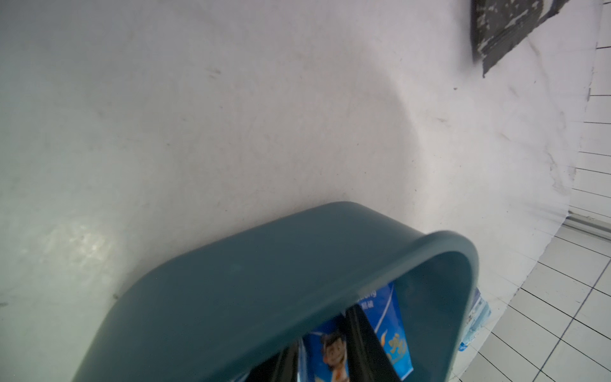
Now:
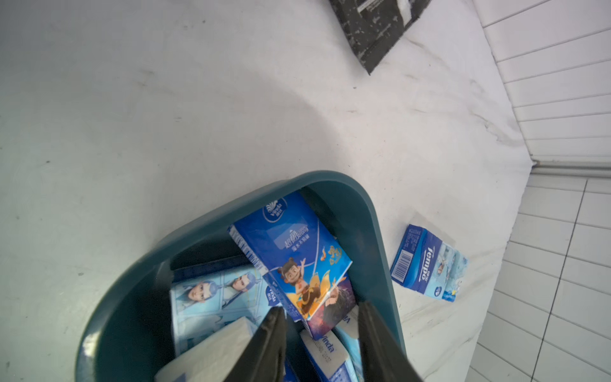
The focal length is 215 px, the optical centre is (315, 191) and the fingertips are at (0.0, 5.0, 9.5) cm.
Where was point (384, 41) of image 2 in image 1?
[514, 33]
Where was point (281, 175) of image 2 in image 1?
[338, 192]
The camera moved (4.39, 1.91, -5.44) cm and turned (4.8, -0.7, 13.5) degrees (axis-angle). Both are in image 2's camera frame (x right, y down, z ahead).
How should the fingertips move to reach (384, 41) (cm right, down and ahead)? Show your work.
In image 1: (514, 33)
Lens distortion: small
Without the rotation = (514, 33) rotated by (-4.8, 0.7, -13.5) degrees = (468, 19)
Disparity in x = 468 - 384 = 84 px
Pixels from centre = 468 - 315 = 153 px
Depth = (focal length · move right - pixels from centre · move ahead) / disparity = (215 · 4.39 - 153 · (-5.44)) / 84 = (943.85 - (-832.32)) / 84 = 1776.17 / 84 = 21.1 cm
Right of the camera ≈ 6.8 cm
Down from the camera ≈ -13.8 cm
From the fingertips = (right, down, depth) - fingertips = (6.8, -13.8, 21.1) - (0.0, 5.0, 9.5) = (6.8, -18.8, 11.6) cm
If I closed now, would that point be between the fingertips? no
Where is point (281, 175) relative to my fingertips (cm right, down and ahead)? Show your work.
In image 1: (338, 192)
Lens distortion: small
Without the rotation = (338, 192) rotated by (-4.8, 0.7, -13.5) degrees = (342, 204)
Disparity in x = 342 - 281 = 61 px
Pixels from centre = 342 - 315 = 27 px
Depth = (focal length · move right - pixels from centre · move ahead) / disparity = (215 · 4.39 - 27 · (-5.44)) / 61 = (943.85 - (-146.88)) / 61 = 1090.73 / 61 = 17.9 cm
Right of the camera = (x - centre x) · depth / focal length = (281 - 315) · 17.9 / 215 = -2.8 cm
Down from the camera = (y - centre y) · depth / focal length = (175 - 191) · 17.9 / 215 = -1.3 cm
From the fingertips = (right, down, depth) - fingertips = (-2.8, -1.3, 17.9) - (0.0, 5.0, 9.5) = (-2.8, -6.3, 8.4) cm
If I closed now, would that point be between the fingertips? no
